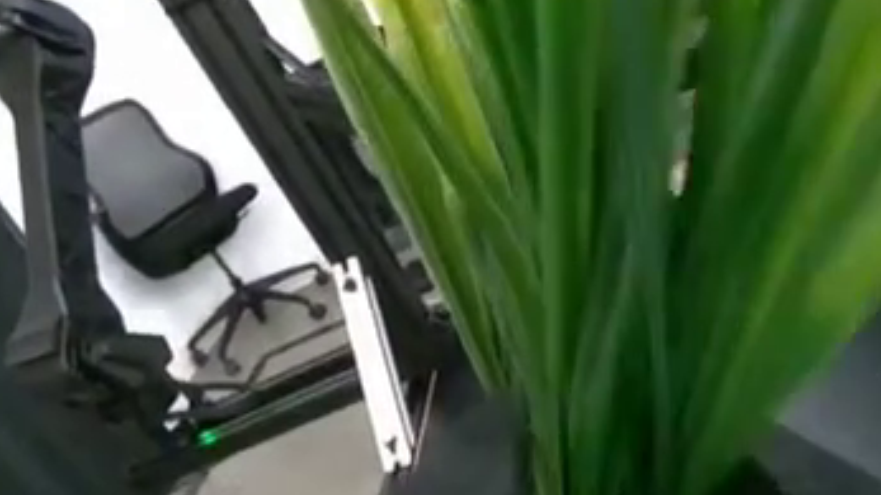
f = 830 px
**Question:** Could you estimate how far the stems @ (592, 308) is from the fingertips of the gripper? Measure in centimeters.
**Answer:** 3.1 centimeters away.

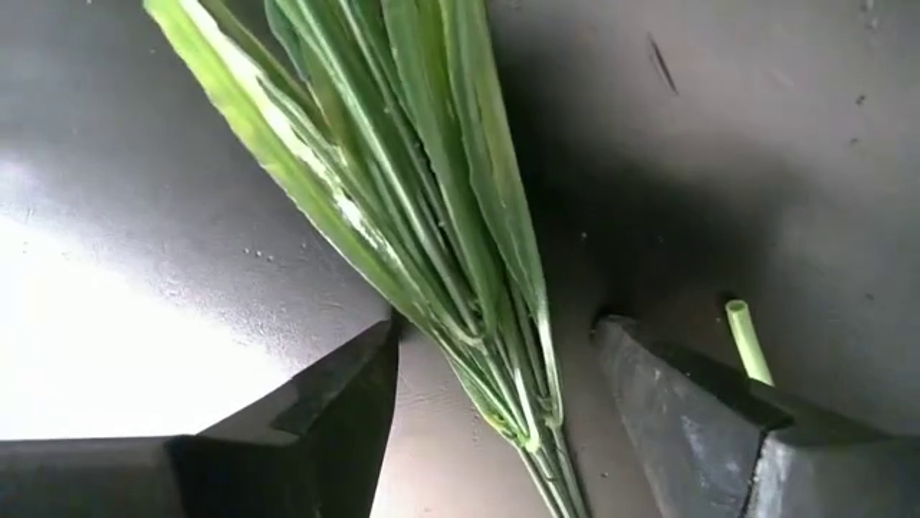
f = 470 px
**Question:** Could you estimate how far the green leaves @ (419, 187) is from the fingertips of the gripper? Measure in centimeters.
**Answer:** 4.3 centimeters away.

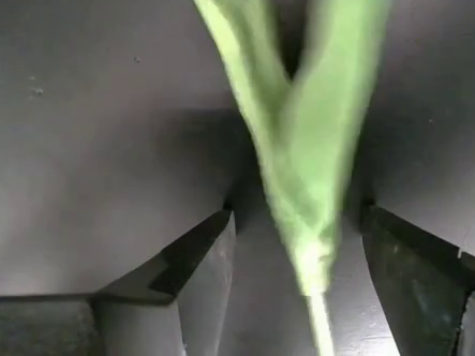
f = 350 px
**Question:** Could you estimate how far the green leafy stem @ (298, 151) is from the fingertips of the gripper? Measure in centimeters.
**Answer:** 2.6 centimeters away.

